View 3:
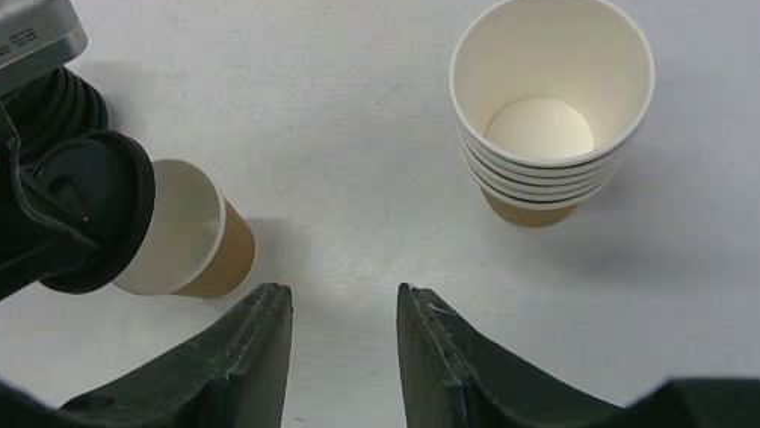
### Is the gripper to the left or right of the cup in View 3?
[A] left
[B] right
B

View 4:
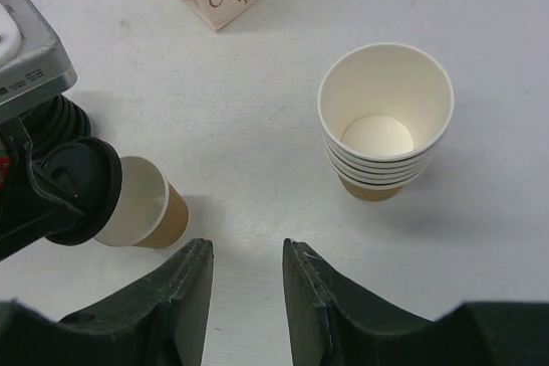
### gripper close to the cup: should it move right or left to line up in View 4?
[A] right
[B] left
B

